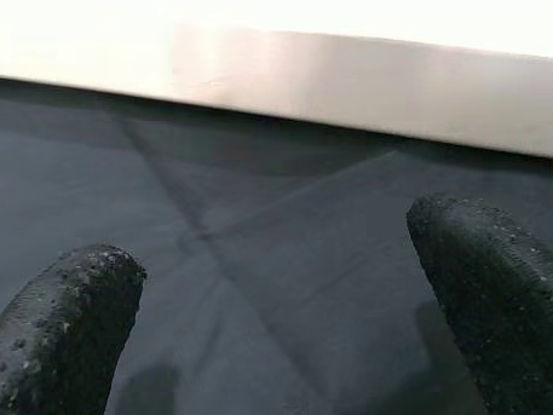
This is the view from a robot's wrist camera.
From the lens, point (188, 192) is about 17.5 cm away.
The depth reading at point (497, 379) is 7.6 cm.
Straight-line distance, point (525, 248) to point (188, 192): 12.3 cm.
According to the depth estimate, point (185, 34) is 16.2 cm from the camera.
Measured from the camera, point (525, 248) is 7.4 cm away.
